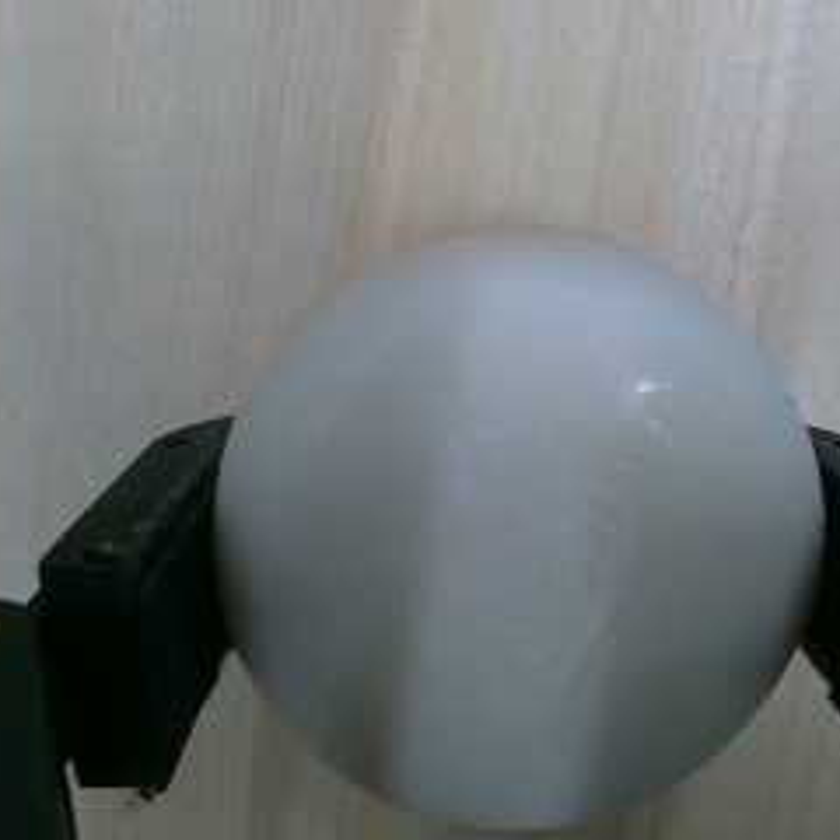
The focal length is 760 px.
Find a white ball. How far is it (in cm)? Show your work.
Location: (523, 519)
Edge pixels: (307, 319), (727, 740)
Apparent span = sqrt((727 - 307)^2 + (740 - 319)^2) = 595 px
Real span ≈ 6.1 cm
Depth = focal length * real span / apparent span = 760 * 6.1 / 595 = 7.8 cm
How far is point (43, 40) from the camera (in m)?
0.100
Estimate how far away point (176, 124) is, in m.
0.102
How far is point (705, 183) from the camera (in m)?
0.103
